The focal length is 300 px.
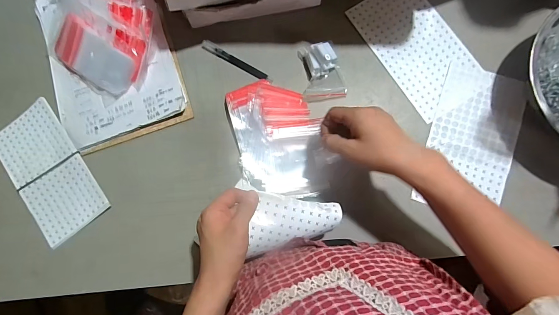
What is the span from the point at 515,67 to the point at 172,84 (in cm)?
55.5

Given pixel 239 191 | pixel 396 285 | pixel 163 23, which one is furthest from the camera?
pixel 163 23

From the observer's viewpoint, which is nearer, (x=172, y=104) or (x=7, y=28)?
(x=172, y=104)

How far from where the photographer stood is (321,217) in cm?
41.0

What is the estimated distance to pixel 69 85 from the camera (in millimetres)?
512

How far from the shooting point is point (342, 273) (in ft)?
0.865

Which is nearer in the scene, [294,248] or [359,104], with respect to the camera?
[294,248]

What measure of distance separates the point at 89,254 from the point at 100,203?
9.0 centimetres

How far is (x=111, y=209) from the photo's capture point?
1.627ft

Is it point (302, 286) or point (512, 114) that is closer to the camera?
point (302, 286)

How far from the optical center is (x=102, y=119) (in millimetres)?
504

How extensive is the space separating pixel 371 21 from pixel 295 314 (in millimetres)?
483

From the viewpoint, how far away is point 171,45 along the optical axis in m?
0.525

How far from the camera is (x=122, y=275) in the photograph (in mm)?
521

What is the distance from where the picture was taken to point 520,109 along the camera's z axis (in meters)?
0.490

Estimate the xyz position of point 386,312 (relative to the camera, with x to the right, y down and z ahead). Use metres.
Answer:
(0.077, 0.112, 0.217)

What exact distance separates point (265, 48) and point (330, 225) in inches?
12.60

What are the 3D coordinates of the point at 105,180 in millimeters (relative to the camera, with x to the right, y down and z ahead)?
(-291, 39, 490)

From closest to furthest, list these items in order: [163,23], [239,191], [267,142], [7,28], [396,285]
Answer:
[396,285] → [239,191] → [267,142] → [163,23] → [7,28]

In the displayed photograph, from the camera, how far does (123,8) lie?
49.3 centimetres

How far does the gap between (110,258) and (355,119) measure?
468mm

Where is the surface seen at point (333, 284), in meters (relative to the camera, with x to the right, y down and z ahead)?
(0.046, 0.110, 0.258)

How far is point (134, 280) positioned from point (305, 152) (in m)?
0.386
